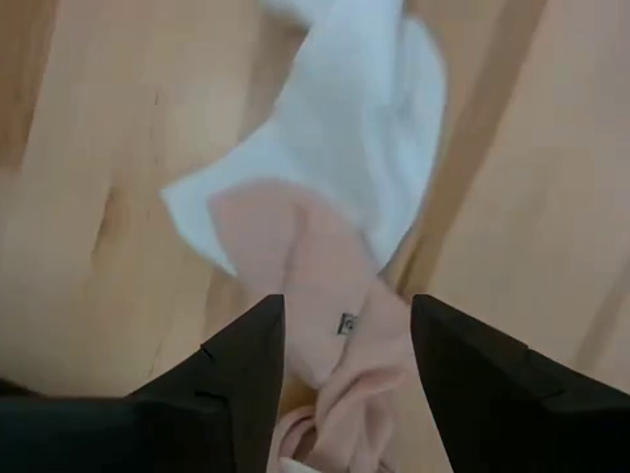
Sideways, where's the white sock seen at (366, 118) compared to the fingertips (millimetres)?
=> About 13 millimetres right, I think.
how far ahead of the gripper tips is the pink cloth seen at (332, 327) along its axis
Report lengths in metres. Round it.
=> 0.05 metres more.
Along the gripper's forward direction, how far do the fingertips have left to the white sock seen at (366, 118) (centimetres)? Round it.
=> Roughly 7 centimetres.
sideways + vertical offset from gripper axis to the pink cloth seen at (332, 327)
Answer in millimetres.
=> It's 1 millimetre right and 38 millimetres down.
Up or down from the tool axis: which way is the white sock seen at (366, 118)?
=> You'd move up.
